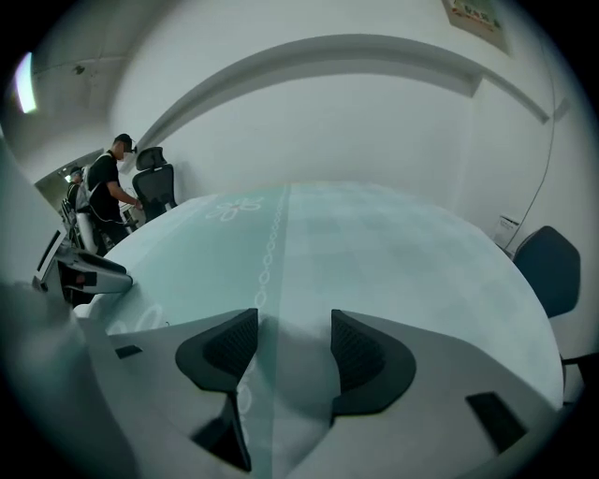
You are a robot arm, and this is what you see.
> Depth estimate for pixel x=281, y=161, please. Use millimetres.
Approx. 837 millimetres
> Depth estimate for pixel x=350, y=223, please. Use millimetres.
Approx. 235 millimetres
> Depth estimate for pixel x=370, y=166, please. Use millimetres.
Approx. 693 millimetres
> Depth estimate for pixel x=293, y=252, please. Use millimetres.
Approx. 184 millimetres
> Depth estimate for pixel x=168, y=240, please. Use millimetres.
Approx. 245 millimetres
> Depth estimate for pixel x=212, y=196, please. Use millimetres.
Approx. 492 millimetres
